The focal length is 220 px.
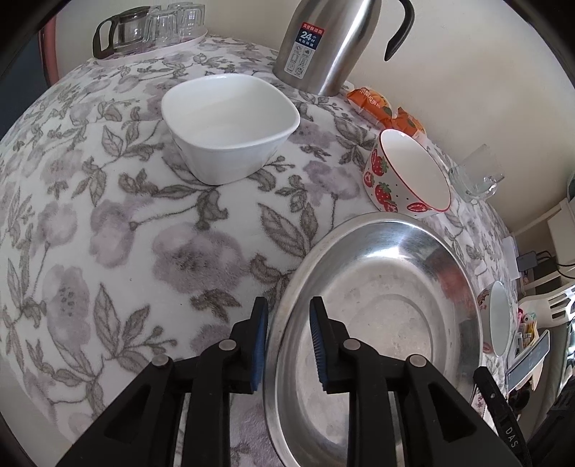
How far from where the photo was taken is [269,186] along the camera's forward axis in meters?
0.201

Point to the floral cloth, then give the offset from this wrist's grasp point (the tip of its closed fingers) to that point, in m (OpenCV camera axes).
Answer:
(108,216), offset (-0.154, -0.061, 0.013)

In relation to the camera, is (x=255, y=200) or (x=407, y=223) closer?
(x=407, y=223)

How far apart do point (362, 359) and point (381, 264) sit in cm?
12.3

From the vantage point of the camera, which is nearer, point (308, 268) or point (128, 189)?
point (308, 268)

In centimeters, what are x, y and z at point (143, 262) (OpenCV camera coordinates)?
(-11.0, 1.2, 14.4)

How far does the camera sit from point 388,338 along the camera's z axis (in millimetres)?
157

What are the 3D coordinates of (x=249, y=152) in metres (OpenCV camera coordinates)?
(-0.026, -0.067, 0.144)

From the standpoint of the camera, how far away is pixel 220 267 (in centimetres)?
16.2

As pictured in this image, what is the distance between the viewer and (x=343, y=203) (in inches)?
8.70

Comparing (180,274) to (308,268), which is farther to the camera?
(180,274)

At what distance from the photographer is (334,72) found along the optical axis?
0.843 feet

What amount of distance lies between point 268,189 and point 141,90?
253 millimetres

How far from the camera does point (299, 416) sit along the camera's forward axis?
0.369 feet

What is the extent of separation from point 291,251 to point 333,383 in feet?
0.419

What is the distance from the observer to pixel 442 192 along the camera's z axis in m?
0.211

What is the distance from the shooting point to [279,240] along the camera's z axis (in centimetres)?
18.5

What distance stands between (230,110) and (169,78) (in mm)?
159
